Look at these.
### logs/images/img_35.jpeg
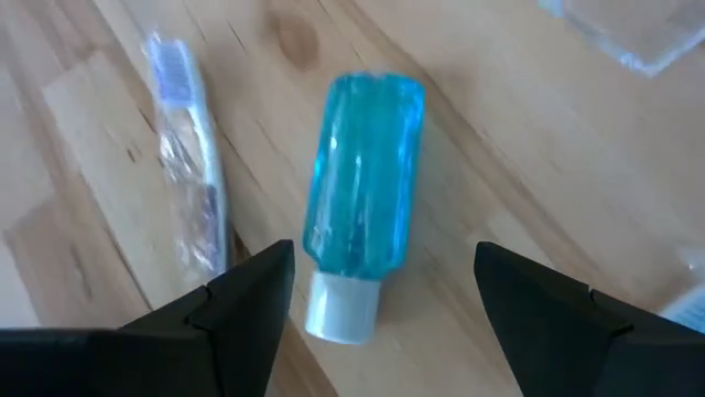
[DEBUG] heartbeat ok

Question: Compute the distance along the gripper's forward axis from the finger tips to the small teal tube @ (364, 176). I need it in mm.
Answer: I'd say 13 mm.

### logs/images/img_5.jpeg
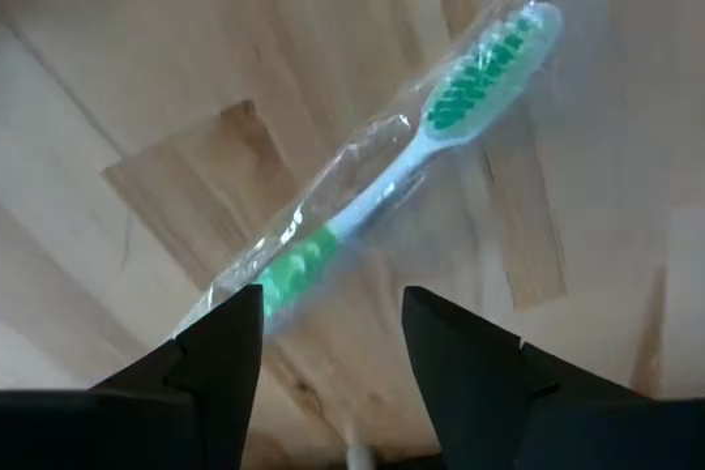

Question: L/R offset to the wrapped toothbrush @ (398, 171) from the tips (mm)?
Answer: 15 mm to the right.

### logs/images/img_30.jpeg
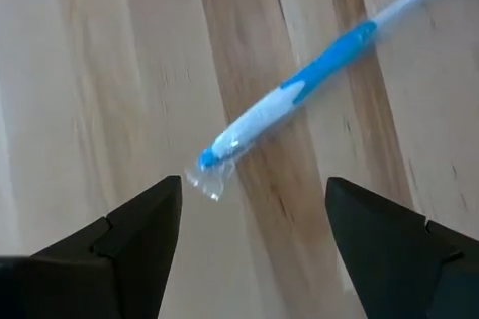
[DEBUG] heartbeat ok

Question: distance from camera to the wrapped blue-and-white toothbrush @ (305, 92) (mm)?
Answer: Its depth is about 176 mm.

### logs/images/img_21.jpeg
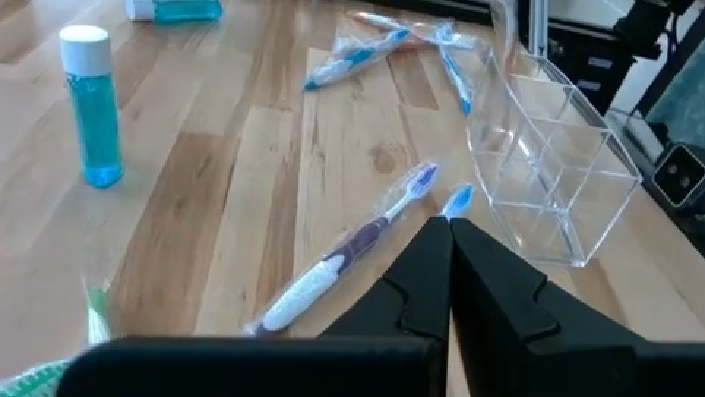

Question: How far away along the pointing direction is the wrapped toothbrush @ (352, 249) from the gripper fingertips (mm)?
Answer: 164 mm from the fingertips.

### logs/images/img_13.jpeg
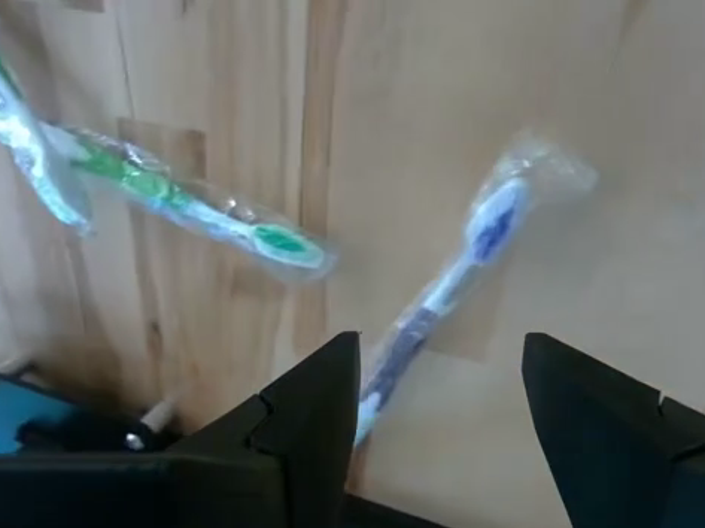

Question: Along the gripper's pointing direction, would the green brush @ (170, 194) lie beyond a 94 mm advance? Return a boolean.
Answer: True

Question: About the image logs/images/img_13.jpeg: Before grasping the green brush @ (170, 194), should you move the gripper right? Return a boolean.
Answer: False

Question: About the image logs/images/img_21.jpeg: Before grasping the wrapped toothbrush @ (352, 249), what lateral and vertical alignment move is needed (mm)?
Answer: Shift it 44 mm to the left and 96 mm down.

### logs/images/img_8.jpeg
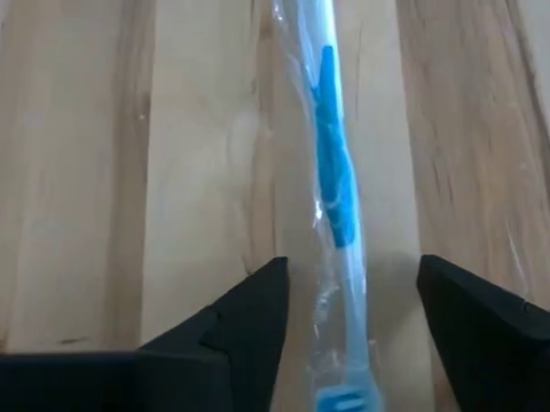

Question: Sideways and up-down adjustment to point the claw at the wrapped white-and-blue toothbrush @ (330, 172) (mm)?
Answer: 9 mm to the left and 26 mm up.

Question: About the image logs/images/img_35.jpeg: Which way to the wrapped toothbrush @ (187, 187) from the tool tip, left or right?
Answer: Left.

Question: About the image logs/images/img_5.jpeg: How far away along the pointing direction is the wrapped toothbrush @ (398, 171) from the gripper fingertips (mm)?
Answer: Roughly 8 mm.

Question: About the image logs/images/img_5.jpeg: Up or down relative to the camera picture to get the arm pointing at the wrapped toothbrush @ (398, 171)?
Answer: Move the hand up.

